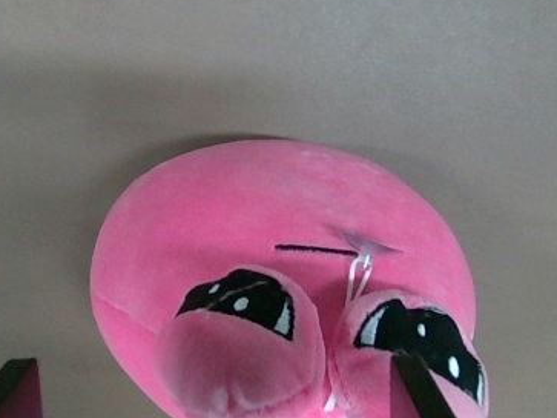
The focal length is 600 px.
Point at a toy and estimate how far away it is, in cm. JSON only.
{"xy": [267, 268], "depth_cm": 21.8}
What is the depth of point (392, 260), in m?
0.23
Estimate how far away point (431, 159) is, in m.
0.35
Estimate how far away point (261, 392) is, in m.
0.17
